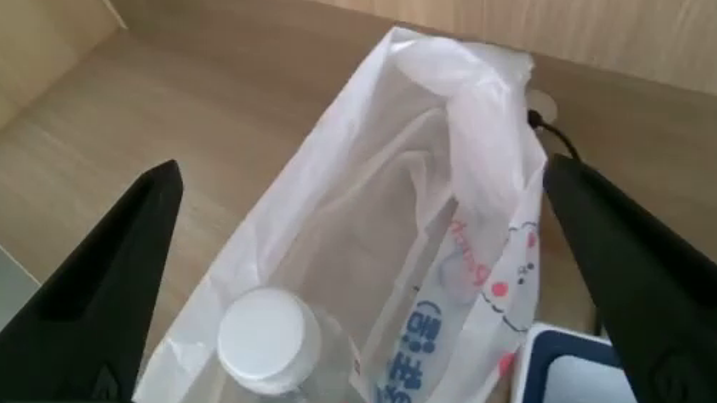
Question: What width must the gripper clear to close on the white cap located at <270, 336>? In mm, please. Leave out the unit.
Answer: 39

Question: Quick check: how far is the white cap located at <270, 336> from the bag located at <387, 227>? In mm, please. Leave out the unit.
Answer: 237

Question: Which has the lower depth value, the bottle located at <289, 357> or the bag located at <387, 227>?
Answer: bottle

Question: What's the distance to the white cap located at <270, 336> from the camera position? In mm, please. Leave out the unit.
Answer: 170

